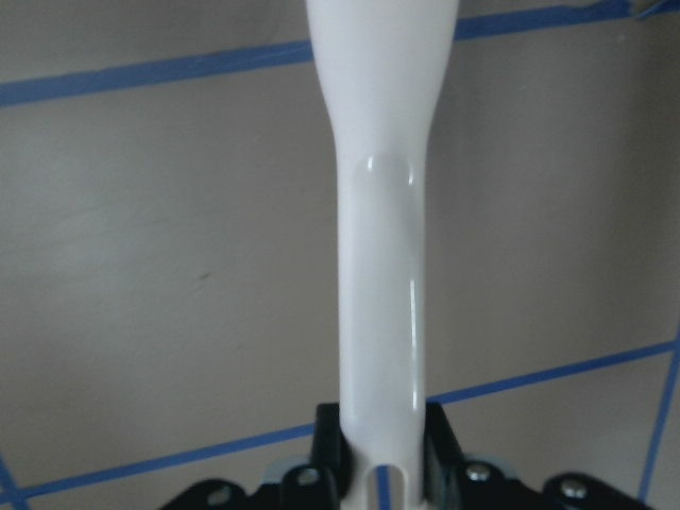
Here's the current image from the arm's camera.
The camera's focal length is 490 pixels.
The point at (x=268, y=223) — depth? 27.6 centimetres
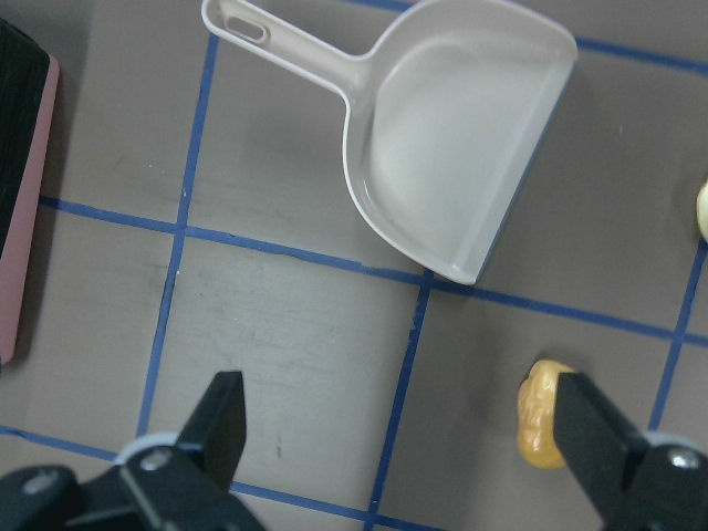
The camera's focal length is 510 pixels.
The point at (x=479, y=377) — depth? 47.5 centimetres
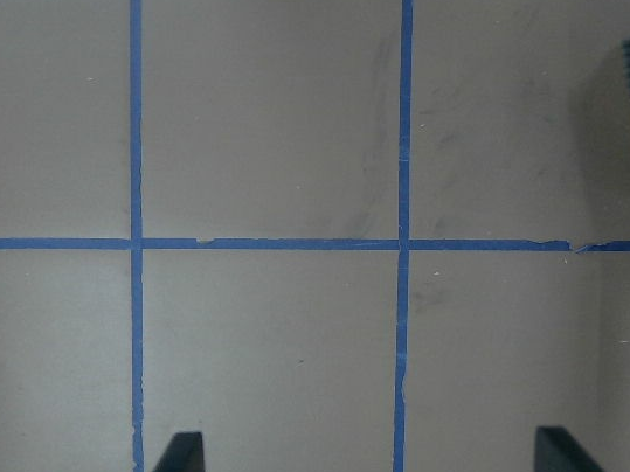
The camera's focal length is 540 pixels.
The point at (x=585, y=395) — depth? 50.1 centimetres
